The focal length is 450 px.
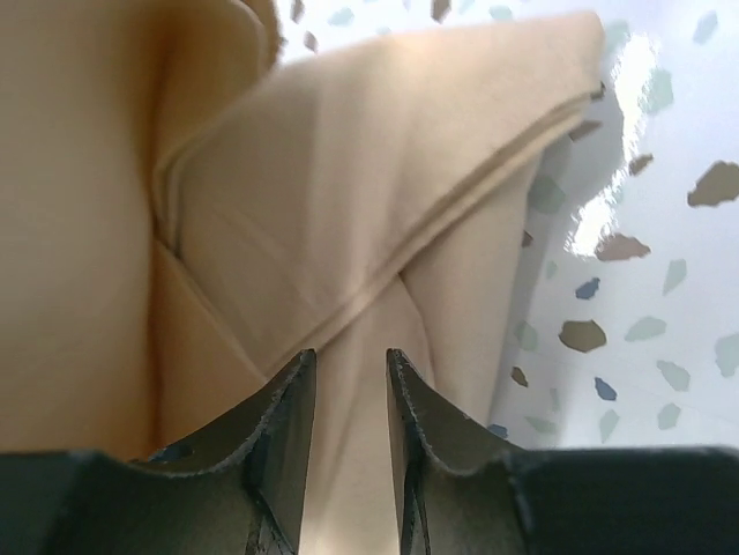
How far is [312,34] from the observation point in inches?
11.20

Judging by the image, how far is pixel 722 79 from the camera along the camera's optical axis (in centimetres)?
17.2

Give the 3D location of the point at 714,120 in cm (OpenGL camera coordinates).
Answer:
(13.1, 6.2, -17.3)

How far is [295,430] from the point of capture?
0.331ft

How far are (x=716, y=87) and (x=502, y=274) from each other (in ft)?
0.357

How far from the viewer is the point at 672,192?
180 mm

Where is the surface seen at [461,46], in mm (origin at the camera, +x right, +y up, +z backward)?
(34, 95, -182)

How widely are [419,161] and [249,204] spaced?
0.070 metres

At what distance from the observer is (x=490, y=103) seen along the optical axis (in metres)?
0.173

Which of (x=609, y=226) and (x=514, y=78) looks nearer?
(x=514, y=78)

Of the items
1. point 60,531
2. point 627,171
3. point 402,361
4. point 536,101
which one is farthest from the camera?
point 627,171

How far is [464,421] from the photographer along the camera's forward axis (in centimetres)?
8.7

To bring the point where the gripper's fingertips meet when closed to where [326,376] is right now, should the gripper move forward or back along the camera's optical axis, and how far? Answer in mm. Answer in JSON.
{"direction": "forward", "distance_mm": 36}

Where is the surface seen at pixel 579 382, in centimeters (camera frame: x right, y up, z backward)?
(8.9, -4.5, -19.8)

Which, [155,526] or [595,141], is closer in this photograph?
[155,526]

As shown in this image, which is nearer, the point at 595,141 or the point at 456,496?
the point at 456,496

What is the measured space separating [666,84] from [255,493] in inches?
8.27

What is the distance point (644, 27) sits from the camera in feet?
0.610

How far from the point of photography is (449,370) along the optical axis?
190mm

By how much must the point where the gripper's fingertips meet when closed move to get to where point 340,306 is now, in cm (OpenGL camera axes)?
(-0.7, 1.4, -3.4)

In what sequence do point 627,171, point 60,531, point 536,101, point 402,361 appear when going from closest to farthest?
point 60,531 < point 402,361 < point 536,101 < point 627,171

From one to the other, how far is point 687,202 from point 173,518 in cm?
20.3

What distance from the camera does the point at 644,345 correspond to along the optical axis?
0.605 ft

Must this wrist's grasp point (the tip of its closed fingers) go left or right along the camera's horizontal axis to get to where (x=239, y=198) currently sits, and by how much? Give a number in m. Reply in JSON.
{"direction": "left", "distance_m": 0.048}

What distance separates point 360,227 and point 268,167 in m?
0.045

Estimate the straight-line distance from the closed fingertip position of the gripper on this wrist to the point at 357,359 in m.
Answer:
0.037

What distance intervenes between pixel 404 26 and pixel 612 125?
127 millimetres
